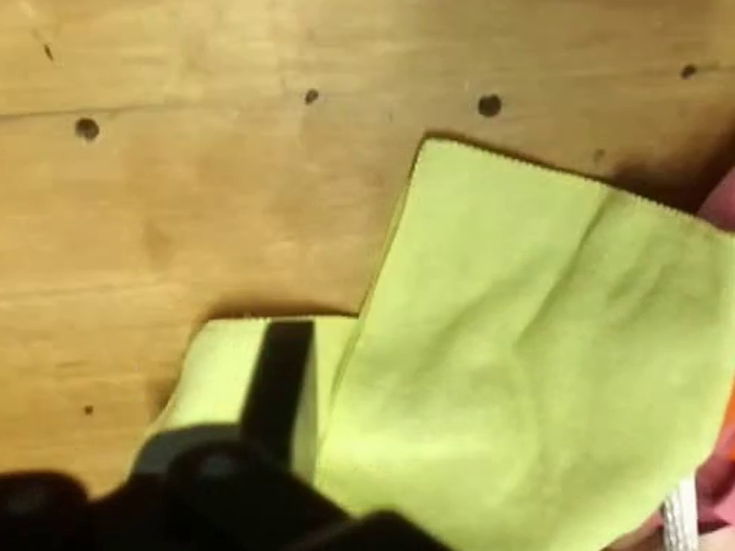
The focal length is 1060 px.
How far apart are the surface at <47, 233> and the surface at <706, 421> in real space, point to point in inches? 10.7 in
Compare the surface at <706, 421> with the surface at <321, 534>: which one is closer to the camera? the surface at <321, 534>
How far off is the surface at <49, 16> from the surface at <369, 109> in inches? 5.0 in
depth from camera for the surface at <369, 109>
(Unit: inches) 16.3 in
